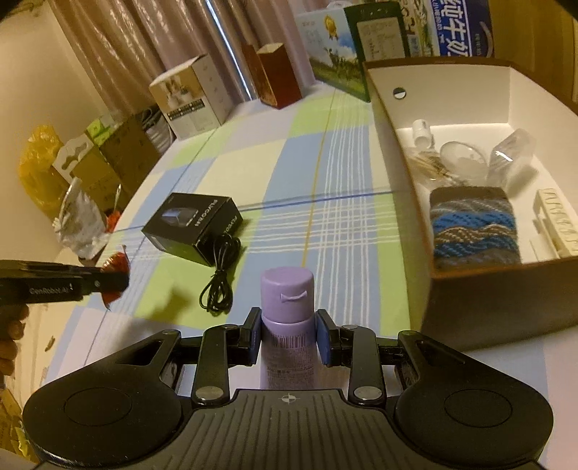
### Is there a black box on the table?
Yes, there is.

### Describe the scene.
A black gripper holds a light purple cylindrical item above a table with a striped cloth in pale blue, green and white. A large open box with assorted items is on the right, and a black box with a coiled black cable sits on the cloth. More boxes stand toward the back, and another black gripper is at the left edge.

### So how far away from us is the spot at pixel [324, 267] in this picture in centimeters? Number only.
26.0

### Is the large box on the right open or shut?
It is open at the top, with items visible inside.

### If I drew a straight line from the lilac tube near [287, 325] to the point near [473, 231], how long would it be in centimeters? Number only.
18.4

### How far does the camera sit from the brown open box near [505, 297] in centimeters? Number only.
9.8

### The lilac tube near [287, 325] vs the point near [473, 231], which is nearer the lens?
lilac tube

